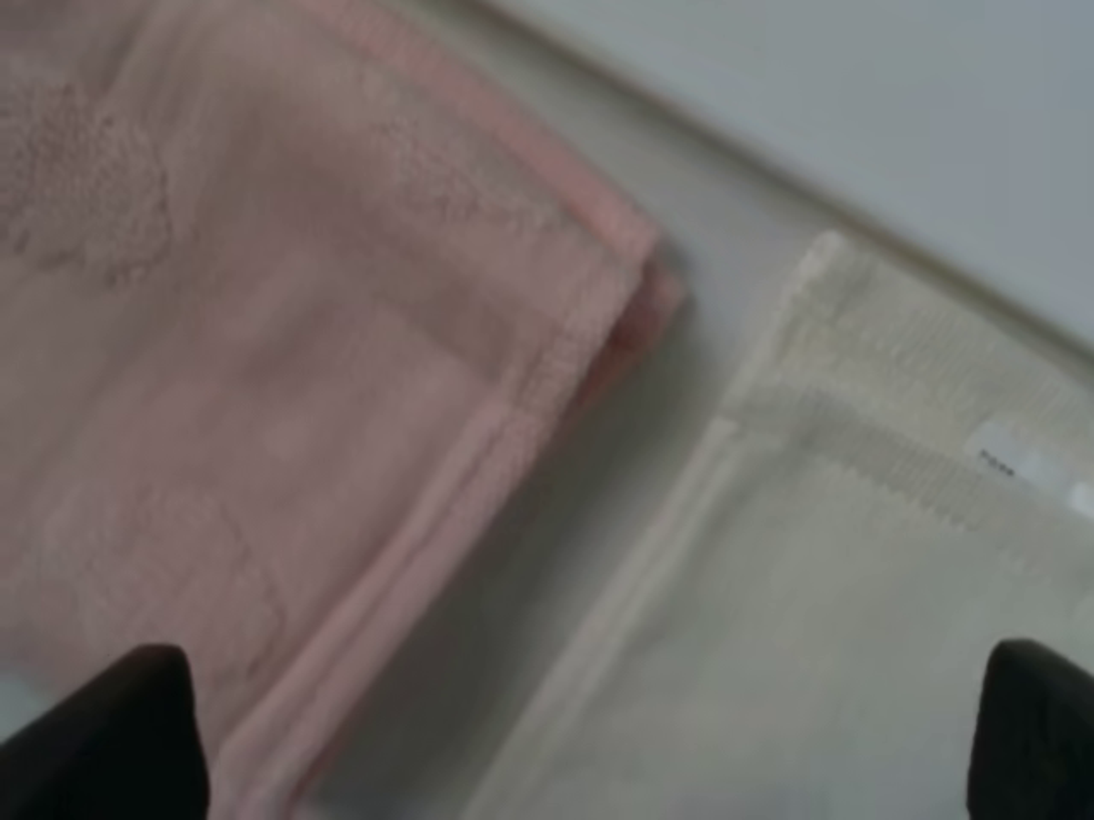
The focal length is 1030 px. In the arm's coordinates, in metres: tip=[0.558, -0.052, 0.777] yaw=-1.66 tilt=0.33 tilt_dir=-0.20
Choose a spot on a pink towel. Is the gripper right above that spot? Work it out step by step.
Pink towel: at (317, 289)
Spot straight below the gripper: (555, 571)
Error right in the image ≈ -0.038 m
Error up in the image ≈ 0.049 m
Image right, in the arm's axes = (cos(yaw), sin(yaw)) = (cos(-1.66), sin(-1.66)) = (-0.089, -0.996)
Image up, in the arm's axes = (-sin(yaw), cos(yaw)) = (0.996, -0.089)
Move = error right × image right + error up × image up = -0.038 × (-0.089, -0.996) + 0.049 × (0.996, -0.089) = (0.052, 0.033) m
Target = tip + move = (0.558, -0.052) + (0.052, 0.033) = (0.610, -0.019) m
Length of the move = √(0.052² + 0.033²) = 0.062 m
Lined up (within 0.02 m)? 0.062 ≥ 0.02, so no
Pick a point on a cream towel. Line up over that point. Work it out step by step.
Cream towel: at (872, 521)
Spot straight below the gripper: (555, 571)
Error right in the image ≈ 0.057 m
Error up in the image ≈ 0.008 m
Image right, in the arm's axes = (cos(yaw), sin(yaw)) = (cos(-1.66), sin(-1.66)) = (-0.089, -0.996)
Image up, in the arm's axes = (-sin(yaw), cos(yaw)) = (0.996, -0.089)
Move = error right × image right + error up × image up = 0.057 × (-0.089, -0.996) + 0.008 × (0.996, -0.089) = (0.003, -0.057) m
Target = tip + move = (0.558, -0.052) + (0.003, -0.057) = (0.561, -0.109) m
Length of the move = √(0.003² + (-0.057)²) = 0.057 m
Lined up already (within 0.02 m)? 0.057 ≥ 0.02, so no
